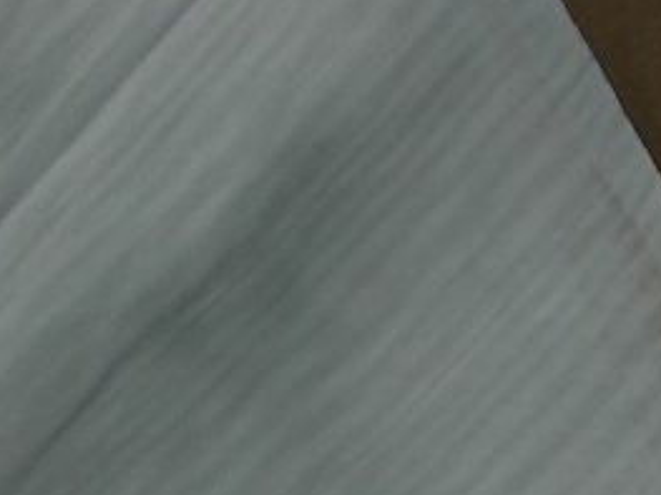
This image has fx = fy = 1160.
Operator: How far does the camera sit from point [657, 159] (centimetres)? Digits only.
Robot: 17.9
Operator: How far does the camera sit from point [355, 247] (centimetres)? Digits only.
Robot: 18.1
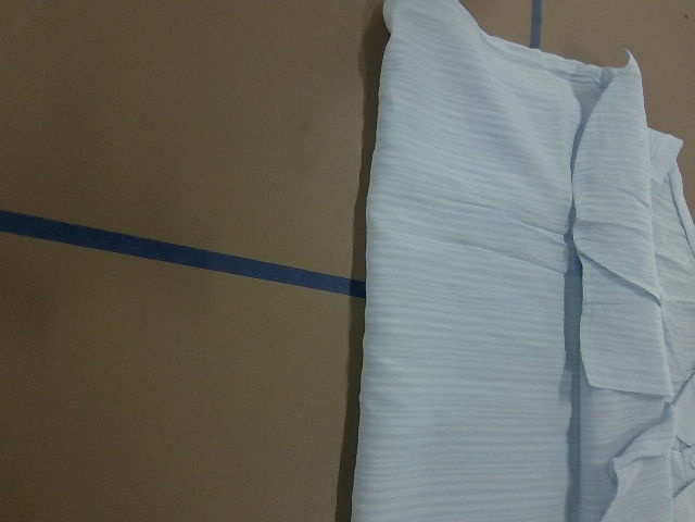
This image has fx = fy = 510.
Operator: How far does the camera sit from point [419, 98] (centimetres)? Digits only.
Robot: 33.8
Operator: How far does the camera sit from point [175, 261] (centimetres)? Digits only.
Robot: 26.0
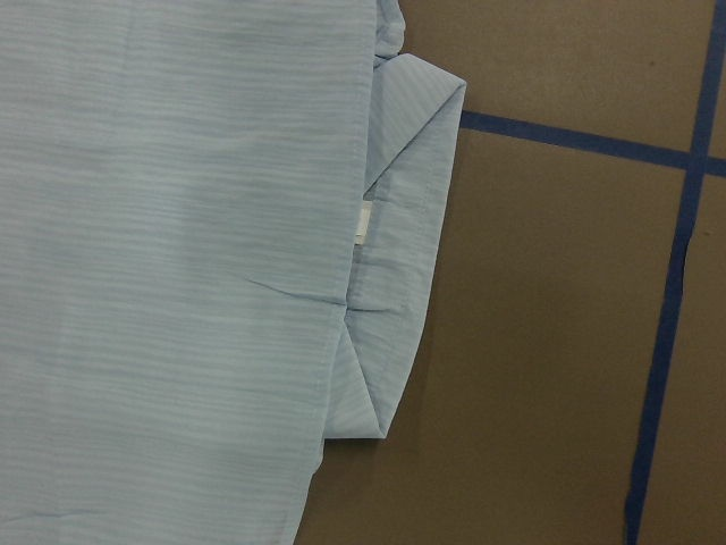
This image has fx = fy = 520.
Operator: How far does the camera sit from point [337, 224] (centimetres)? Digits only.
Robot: 29.2
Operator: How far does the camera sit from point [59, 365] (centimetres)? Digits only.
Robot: 28.9
